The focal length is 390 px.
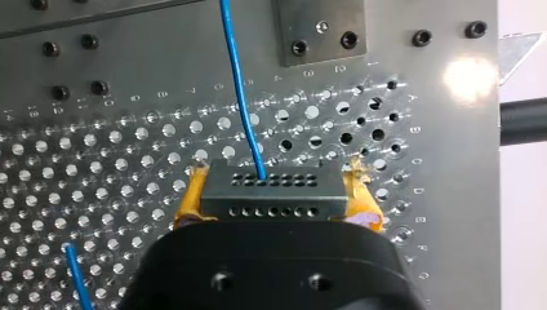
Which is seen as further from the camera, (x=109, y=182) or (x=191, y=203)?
(x=109, y=182)

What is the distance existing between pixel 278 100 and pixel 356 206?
0.495 feet

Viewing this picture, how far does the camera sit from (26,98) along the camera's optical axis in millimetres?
280

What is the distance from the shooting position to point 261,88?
25.4 centimetres

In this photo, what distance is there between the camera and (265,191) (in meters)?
0.11

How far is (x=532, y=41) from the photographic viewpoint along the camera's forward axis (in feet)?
0.79

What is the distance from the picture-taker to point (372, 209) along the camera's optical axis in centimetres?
11.5

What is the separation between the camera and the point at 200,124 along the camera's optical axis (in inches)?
10.45

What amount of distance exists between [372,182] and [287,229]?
0.601ft

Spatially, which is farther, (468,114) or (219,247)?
(468,114)

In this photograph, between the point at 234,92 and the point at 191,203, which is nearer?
the point at 191,203

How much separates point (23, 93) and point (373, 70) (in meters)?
0.25

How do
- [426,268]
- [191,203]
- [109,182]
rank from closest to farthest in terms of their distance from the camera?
1. [191,203]
2. [426,268]
3. [109,182]

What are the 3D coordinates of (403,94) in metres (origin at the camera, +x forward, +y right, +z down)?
(0.242, 0.082, -0.040)

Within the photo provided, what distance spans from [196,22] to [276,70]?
0.06 metres

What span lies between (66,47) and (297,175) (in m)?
0.23

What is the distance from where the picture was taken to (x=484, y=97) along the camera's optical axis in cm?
23.6

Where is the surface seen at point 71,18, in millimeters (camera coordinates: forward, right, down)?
(263, -136, -96)

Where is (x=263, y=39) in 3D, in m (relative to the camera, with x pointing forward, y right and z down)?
(0.247, -0.005, -0.077)

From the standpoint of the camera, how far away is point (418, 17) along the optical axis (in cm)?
23.2

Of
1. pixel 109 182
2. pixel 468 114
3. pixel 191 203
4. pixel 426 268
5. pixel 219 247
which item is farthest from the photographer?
pixel 109 182

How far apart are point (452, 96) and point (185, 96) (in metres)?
0.17

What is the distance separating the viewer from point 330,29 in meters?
0.24
